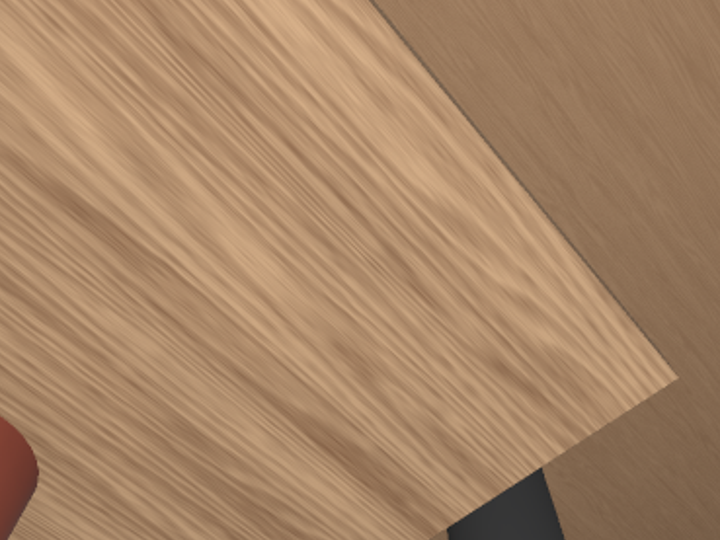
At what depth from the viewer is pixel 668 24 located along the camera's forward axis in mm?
978

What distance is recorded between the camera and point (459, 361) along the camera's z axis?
0.340 m

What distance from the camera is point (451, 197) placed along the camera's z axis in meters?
0.305

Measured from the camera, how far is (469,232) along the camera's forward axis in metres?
0.312

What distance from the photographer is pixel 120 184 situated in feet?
0.995

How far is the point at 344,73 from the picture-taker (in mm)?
284

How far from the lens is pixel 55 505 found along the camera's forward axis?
379 millimetres

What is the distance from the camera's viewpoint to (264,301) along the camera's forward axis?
32.6cm
